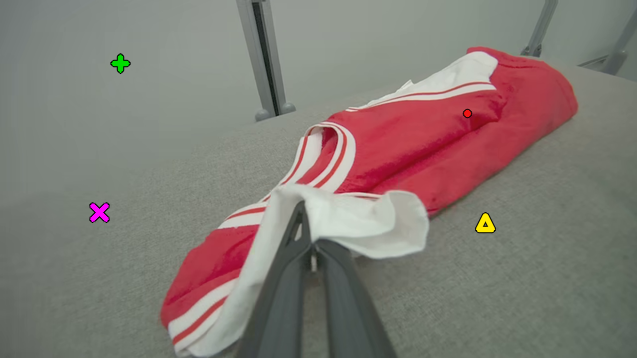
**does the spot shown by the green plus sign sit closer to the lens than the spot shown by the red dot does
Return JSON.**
{"estimate": false}

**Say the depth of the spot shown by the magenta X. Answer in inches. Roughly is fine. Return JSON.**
{"estimate_in": 9}

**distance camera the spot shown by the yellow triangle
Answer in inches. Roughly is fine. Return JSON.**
{"estimate_in": 6}

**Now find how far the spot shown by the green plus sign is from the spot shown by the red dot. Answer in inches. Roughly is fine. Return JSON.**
{"estimate_in": 23}

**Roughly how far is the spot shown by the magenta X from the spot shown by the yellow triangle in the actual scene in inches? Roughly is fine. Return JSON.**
{"estimate_in": 13}

